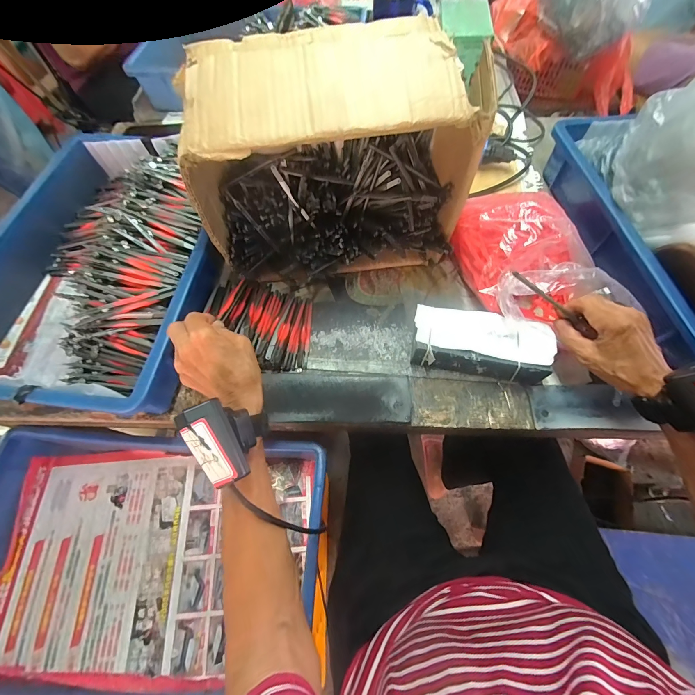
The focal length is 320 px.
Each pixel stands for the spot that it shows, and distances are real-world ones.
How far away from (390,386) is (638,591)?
2.826 feet

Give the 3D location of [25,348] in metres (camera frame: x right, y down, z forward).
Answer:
(-0.425, 0.002, 0.417)

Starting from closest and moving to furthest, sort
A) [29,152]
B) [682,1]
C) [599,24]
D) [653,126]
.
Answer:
1. [653,126]
2. [599,24]
3. [29,152]
4. [682,1]

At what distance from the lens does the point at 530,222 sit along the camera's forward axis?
372 mm

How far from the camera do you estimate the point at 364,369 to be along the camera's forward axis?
1.305 ft

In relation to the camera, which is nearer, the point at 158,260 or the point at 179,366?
the point at 179,366

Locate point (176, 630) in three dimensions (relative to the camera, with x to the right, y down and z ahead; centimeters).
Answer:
(-20.3, 33.7, 37.6)

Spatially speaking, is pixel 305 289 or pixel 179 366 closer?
pixel 179 366

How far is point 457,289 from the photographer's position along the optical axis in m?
0.448

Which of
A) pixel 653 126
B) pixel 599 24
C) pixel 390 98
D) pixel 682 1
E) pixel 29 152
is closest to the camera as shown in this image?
pixel 390 98

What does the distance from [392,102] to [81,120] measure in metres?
1.179

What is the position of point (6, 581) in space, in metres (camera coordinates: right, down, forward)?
(-0.431, 0.296, 0.400)

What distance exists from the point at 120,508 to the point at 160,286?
315 mm

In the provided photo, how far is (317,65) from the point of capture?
0.281 meters

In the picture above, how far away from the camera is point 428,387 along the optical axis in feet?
1.277

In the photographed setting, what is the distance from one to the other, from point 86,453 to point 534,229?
2.235ft

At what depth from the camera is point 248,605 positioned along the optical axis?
0.241 meters

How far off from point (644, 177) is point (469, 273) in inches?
8.76

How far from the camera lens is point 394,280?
460 mm

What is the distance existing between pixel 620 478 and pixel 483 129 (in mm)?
1013

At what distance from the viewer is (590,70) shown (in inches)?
28.17

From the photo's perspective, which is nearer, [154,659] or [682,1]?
[154,659]

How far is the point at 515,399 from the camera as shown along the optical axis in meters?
0.380
